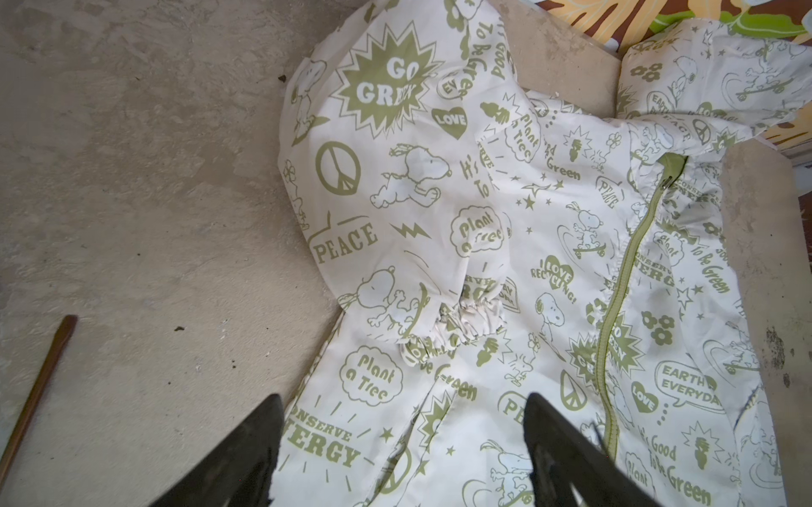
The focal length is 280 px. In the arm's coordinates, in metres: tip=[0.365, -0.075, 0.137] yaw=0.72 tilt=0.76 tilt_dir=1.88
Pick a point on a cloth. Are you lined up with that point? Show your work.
Cloth: at (559, 257)
Spot straight below the gripper: (346, 361)
Error right in the image ≈ 0.217 m
Error up in the image ≈ 0.084 m
Image right, in the arm's axes = (cos(yaw), sin(yaw)) = (cos(0.72), sin(0.72)) = (0.752, 0.659)
Image up, in the arm's axes = (-sin(yaw), cos(yaw)) = (-0.659, 0.752)
Move = error right · image right + error up · image up = 0.217 · (0.752, 0.659) + 0.084 · (-0.659, 0.752) = (0.108, 0.206) m
Goal = tip + move = (0.365, -0.075) + (0.108, 0.206) = (0.473, 0.131) m
Distance to move = √(0.108² + 0.206²) = 0.233 m
Lined up (within 0.02 m)? 0.233 ≥ 0.02, so no
